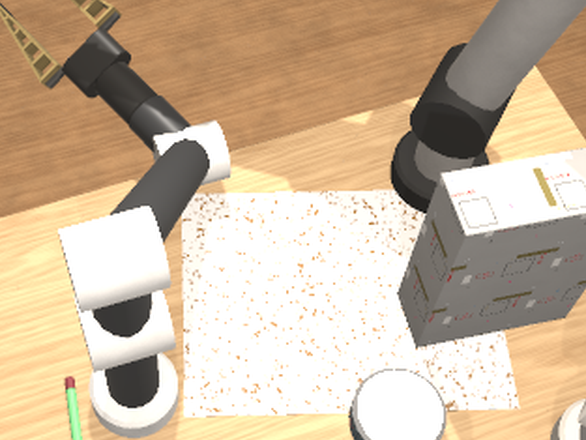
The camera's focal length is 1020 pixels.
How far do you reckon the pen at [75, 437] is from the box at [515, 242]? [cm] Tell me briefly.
Best guess: 42.6 centimetres.
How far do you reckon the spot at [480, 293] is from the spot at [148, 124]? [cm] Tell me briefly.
Best guess: 36.8 centimetres.
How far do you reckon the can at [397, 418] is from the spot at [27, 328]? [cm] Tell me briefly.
Best guess: 36.4 centimetres.
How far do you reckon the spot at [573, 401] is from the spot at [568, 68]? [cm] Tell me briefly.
Best guess: 119.7 centimetres.
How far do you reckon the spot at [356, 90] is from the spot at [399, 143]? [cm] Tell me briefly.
Best guess: 91.7 centimetres.
